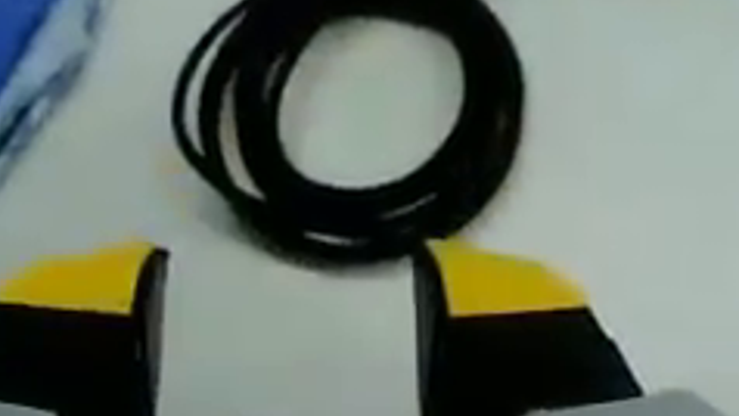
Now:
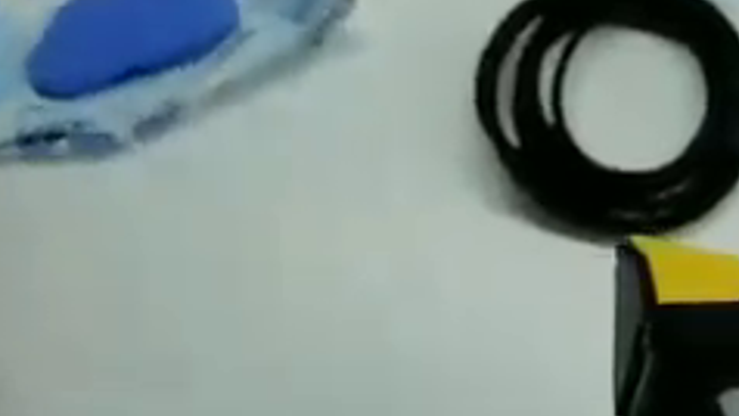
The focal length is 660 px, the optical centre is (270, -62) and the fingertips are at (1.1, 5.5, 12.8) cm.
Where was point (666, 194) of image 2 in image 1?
[401, 211]
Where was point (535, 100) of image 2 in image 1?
[250, 110]
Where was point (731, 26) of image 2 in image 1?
[489, 8]
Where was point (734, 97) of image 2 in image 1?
[490, 95]
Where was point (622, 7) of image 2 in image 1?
out of view
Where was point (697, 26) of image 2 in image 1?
[452, 11]
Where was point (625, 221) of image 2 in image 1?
[340, 248]
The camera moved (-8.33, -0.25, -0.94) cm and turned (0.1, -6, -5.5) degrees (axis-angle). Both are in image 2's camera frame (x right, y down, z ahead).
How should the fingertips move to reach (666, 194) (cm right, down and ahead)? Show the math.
In image 1: (401, 211)
Lens distortion: too large to triangulate
Depth ≈ 17.1 cm
Right of the camera ≈ 12.6 cm
Down from the camera ≈ 8.1 cm
From the fingertips = (right, down, depth) − fingertips = (12.6, 8.1, 17.1) − (1.1, 5.5, 12.8) = (11.5, 2.6, 4.3) cm
Is that point where the fingertips would close? no
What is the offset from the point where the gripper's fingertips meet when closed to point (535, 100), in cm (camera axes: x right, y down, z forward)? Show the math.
In image 1: (250, 110)
Lens distortion: too large to triangulate
Depth ≈ 21.6 cm
Right of the camera ≈ 9.4 cm
Down from the camera ≈ 5.8 cm
From the fingertips = (right, down, depth) − fingertips = (9.4, 5.8, 21.6) − (1.1, 5.5, 12.8) = (8.3, 0.3, 8.8) cm
Is that point where the fingertips would close? no
